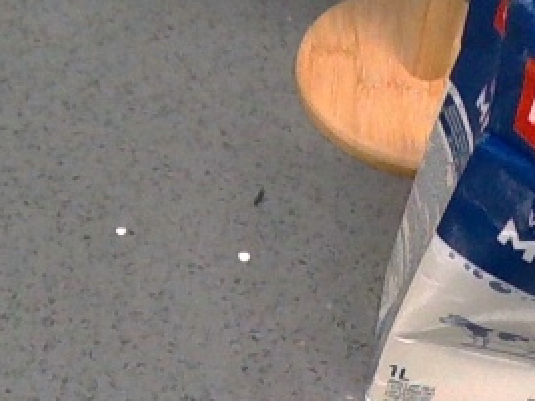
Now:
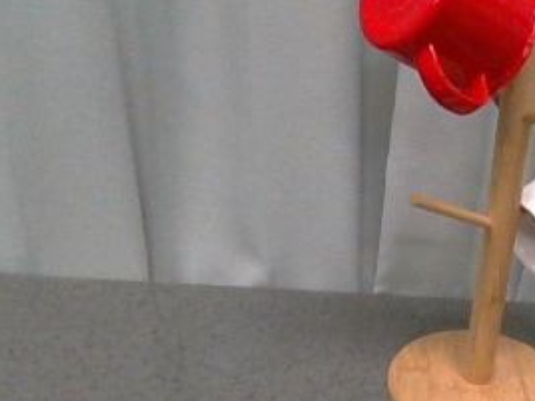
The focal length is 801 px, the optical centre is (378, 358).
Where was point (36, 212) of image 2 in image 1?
out of view
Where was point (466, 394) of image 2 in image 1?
[407, 93]
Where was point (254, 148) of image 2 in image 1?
out of view
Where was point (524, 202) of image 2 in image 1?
out of view
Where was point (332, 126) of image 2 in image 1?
out of view
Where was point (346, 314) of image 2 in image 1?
out of view
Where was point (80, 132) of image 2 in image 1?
out of view
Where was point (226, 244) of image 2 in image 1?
out of view
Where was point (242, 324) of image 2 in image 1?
out of view
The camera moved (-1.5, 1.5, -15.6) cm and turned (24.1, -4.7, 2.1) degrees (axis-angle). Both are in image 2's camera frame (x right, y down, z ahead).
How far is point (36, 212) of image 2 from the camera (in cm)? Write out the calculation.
In image 1: out of view, so can't triangulate
Estimated depth ≈ 66.7 cm
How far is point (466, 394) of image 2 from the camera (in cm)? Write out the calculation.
In image 1: (407, 93)
Lens distortion: small
Corrected for the turn = (407, 93) rotated by (-24.1, 4.7, -2.1) degrees = (468, 437)
Parallax in y = 437 − 394 = 43 px
Pixels from centre = 437 − 358 = 79 px
Depth = (focal length × move down − pixels from centre × move ahead) ÷ parallax = (801 × 1.5 − 79 × (-15.6)) ÷ 43 = (1201.5 − (-1232.4)) ÷ 43 = 2433.9 ÷ 43 = 56.6 cm
